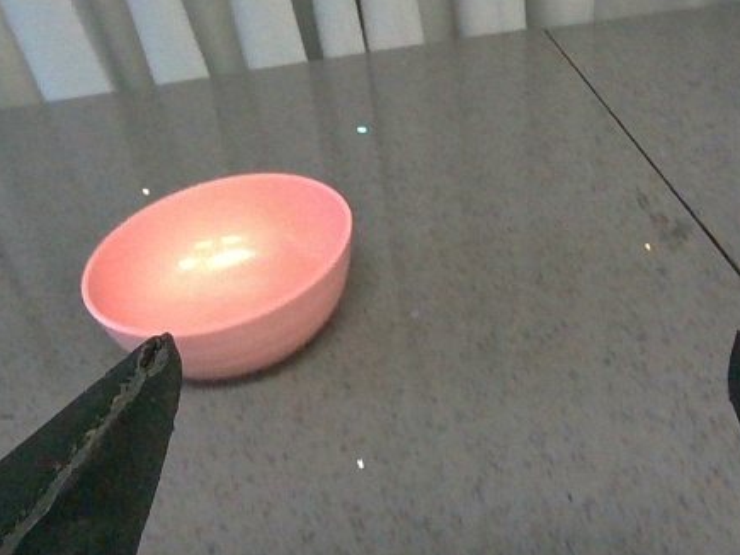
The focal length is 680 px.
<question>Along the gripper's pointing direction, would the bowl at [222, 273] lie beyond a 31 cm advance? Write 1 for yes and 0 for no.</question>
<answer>0</answer>
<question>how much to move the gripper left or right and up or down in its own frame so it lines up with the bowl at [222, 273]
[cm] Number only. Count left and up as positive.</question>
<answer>[10.0, -16.7]</answer>
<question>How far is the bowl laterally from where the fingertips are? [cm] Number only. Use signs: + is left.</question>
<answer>10.0</answer>
